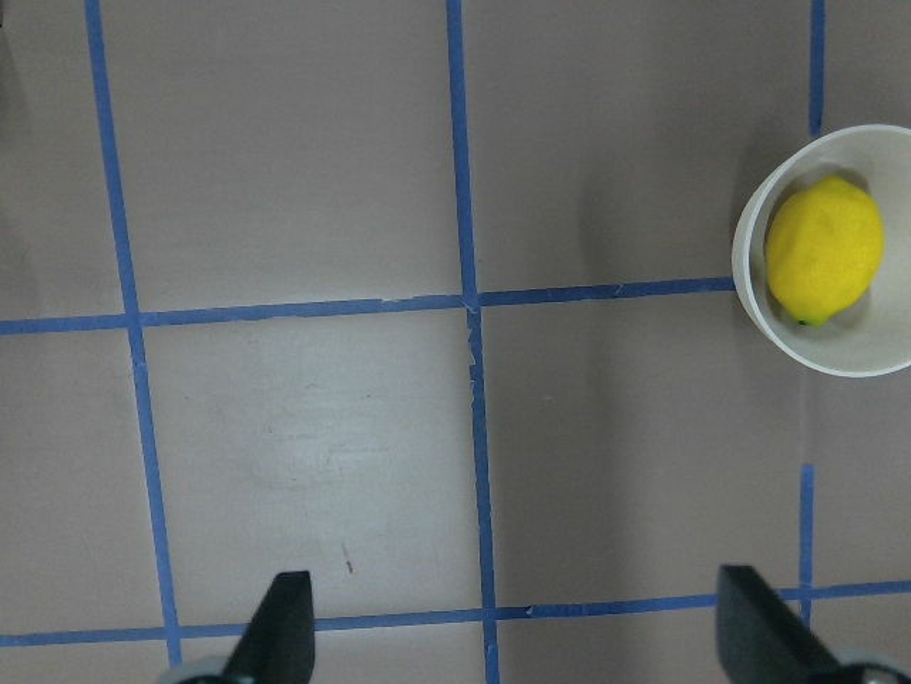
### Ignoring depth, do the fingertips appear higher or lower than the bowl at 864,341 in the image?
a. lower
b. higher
a.

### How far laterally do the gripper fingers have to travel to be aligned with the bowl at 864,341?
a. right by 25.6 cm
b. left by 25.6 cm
a.

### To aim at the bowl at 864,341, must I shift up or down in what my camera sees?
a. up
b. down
a.

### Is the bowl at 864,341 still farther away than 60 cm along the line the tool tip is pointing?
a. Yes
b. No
b.

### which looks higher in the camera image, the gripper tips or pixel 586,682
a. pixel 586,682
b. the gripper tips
b.

